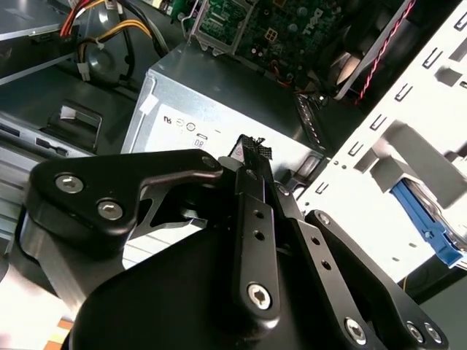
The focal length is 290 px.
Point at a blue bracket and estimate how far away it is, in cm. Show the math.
Position in the image: (432, 230)
Edges: (418, 230), (433, 219)
Size in pixels = √((433 − 418)² + (230 − 219)²) = 19 px
Real size ≈ 1.9 cm
Distance = focal length × real size / size in pixels = 290 × 1.9 / 19 = 29.0 cm
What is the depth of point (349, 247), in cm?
10.5
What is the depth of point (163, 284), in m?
0.064
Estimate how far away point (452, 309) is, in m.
1.625
